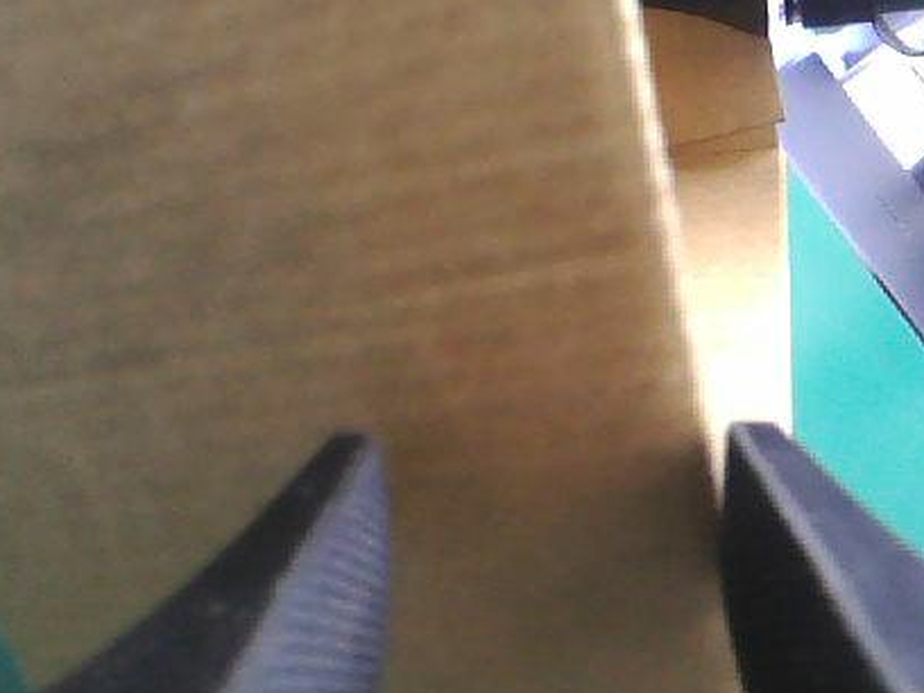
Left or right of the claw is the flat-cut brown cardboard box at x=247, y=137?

Left

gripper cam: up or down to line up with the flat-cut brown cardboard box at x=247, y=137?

Up

